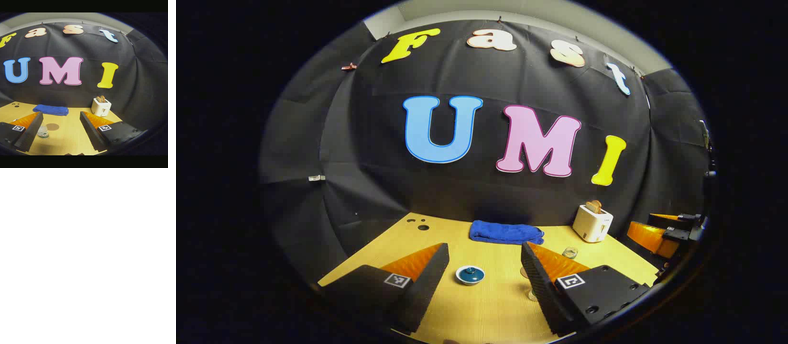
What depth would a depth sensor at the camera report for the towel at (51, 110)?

approx. 24.1 inches

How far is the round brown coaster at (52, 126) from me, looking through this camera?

approx. 15.4 inches

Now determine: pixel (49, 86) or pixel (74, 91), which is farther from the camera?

pixel (74, 91)

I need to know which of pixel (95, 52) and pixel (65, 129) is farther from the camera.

pixel (95, 52)

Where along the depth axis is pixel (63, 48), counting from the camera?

approx. 20.0 inches

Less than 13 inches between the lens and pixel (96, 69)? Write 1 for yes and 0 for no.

0

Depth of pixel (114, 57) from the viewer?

approx. 25.6 inches

